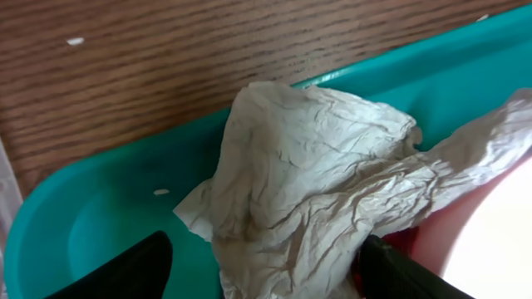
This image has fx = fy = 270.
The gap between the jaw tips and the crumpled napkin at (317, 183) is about 2.9cm.
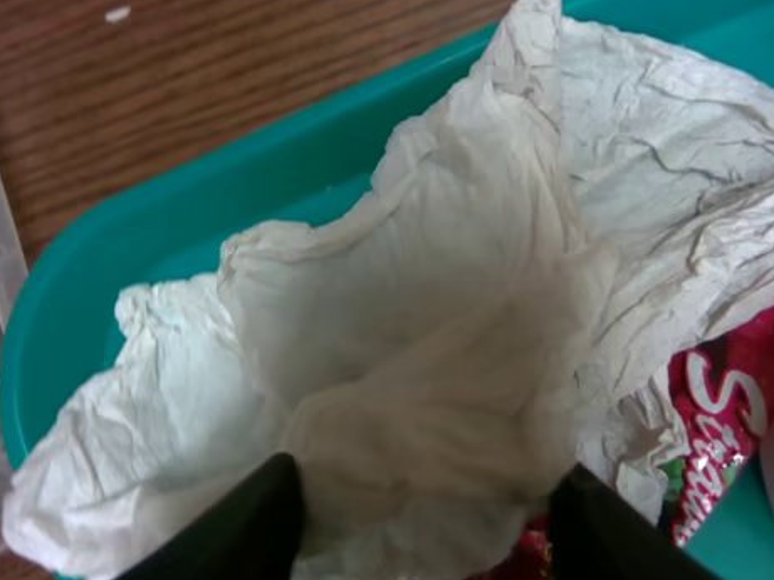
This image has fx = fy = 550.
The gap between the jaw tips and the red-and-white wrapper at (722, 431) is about 5.2cm.
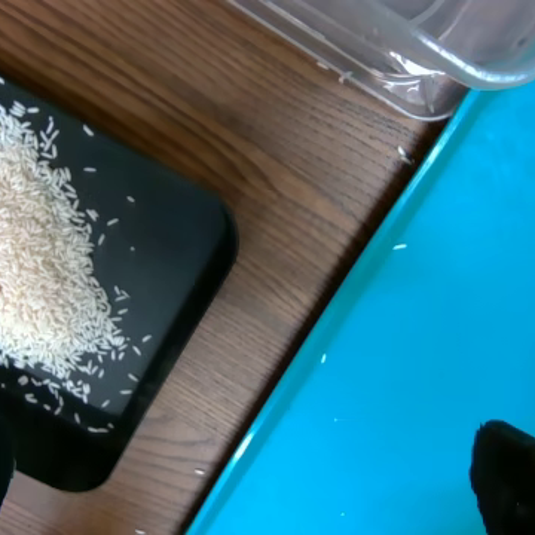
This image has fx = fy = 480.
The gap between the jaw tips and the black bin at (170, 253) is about 17.7cm.
